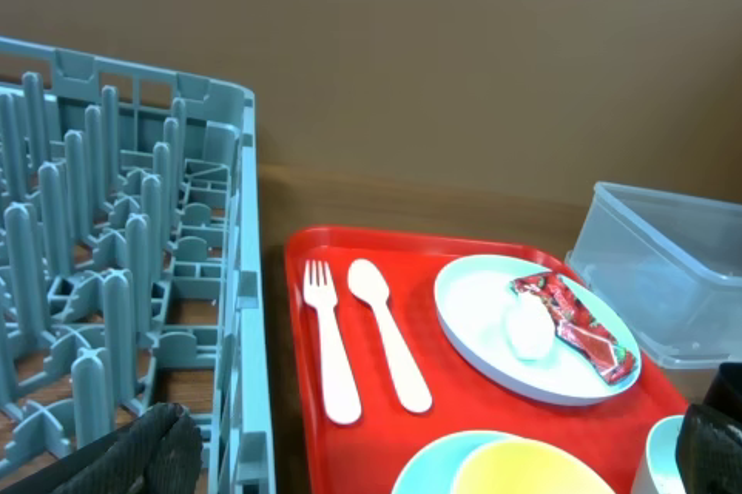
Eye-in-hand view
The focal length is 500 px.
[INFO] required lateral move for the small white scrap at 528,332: right
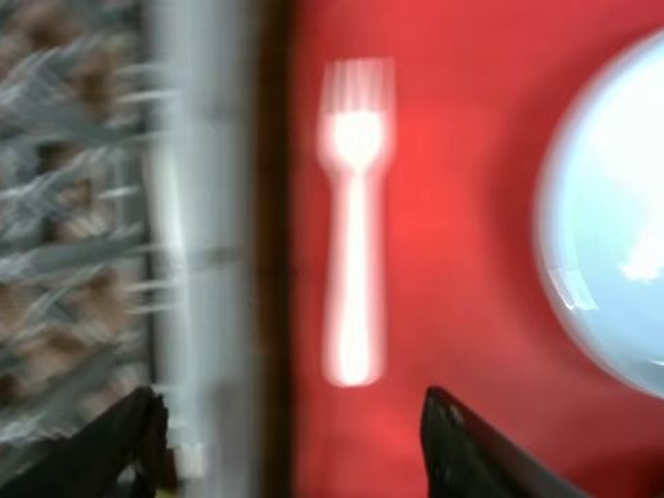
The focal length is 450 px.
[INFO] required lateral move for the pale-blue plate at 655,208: right
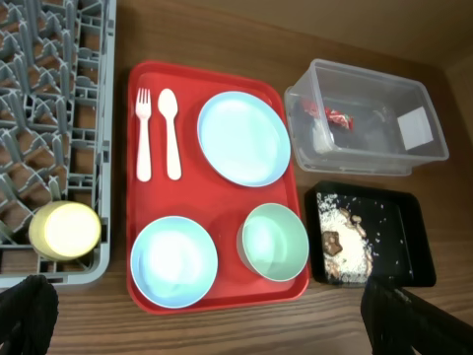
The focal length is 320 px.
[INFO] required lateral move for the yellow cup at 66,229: left
